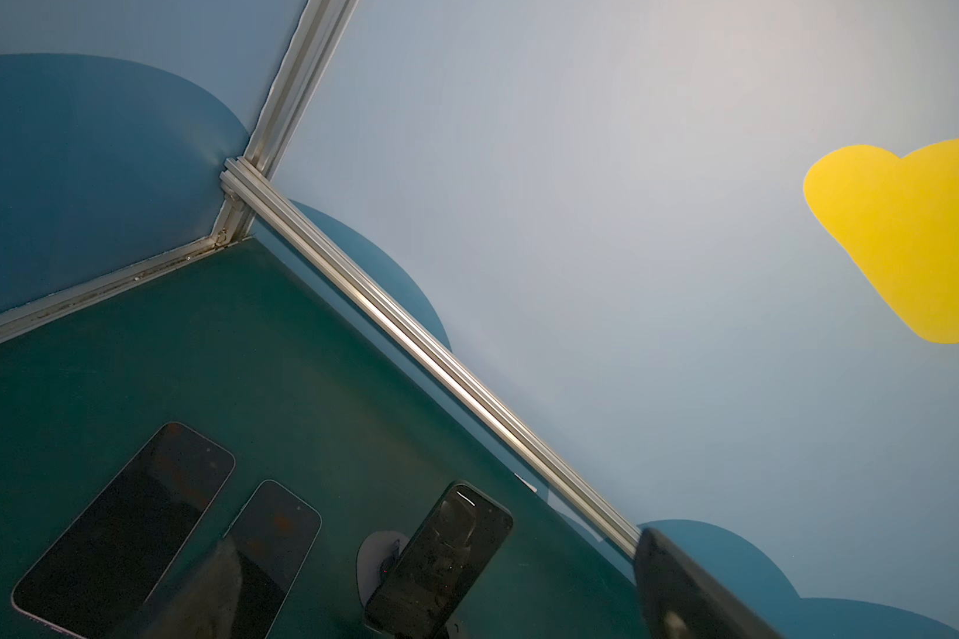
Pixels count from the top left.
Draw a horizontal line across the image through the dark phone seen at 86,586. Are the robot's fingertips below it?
no

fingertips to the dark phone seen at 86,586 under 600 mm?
yes

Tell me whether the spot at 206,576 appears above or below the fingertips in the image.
below

